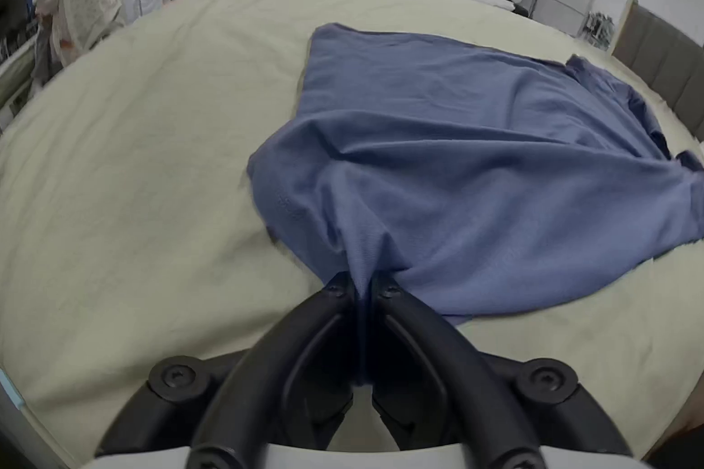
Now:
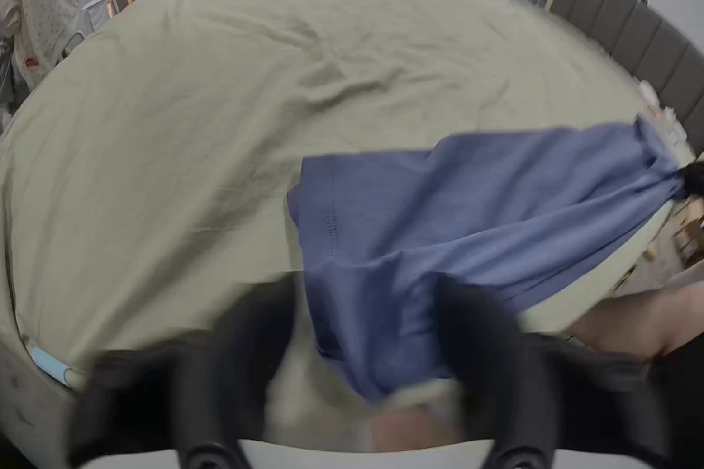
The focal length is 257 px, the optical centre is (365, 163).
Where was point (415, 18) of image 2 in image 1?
[469, 55]
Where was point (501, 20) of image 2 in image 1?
hidden
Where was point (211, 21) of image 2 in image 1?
[221, 37]
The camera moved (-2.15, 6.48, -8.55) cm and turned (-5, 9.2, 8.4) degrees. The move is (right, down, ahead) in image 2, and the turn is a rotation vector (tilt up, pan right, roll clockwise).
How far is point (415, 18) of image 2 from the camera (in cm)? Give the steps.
In image 1: (469, 55)
Lens distortion: too large to triangulate
Depth ~ 40.3 cm
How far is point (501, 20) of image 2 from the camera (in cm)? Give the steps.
In image 1: hidden, so can't triangulate
Depth ~ 55.1 cm
